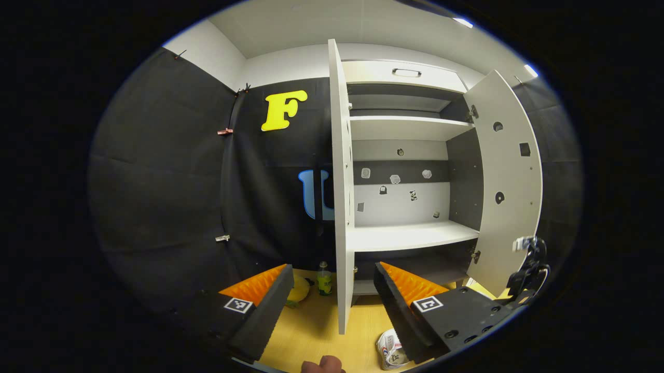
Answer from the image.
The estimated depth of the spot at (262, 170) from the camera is 89 cm.
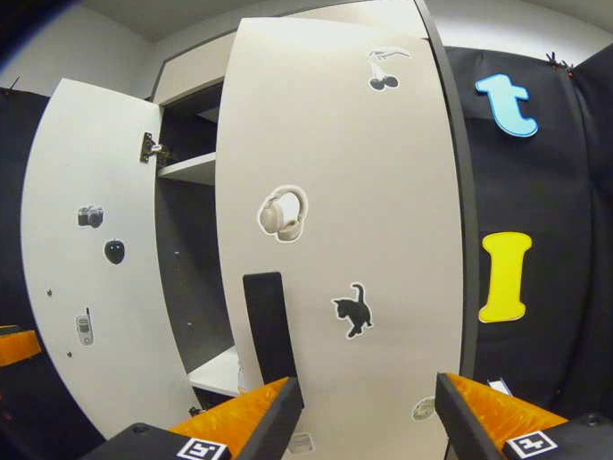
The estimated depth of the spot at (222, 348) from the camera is 61 cm.
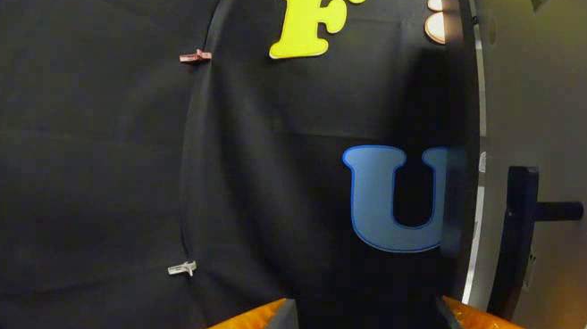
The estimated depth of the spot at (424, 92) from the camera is 66 cm.
